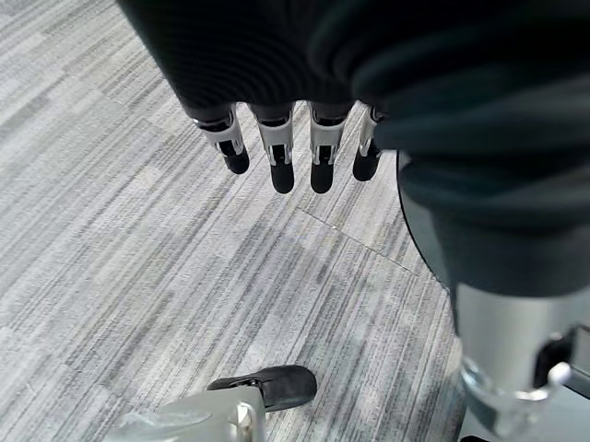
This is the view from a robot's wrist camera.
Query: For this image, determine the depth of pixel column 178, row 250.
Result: about 52.7 centimeters
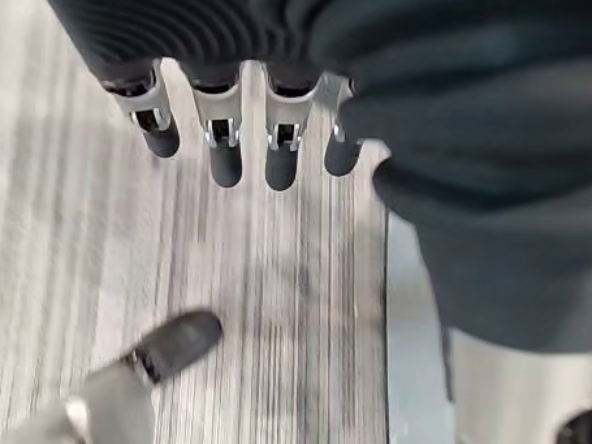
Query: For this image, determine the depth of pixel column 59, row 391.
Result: about 43.6 centimeters
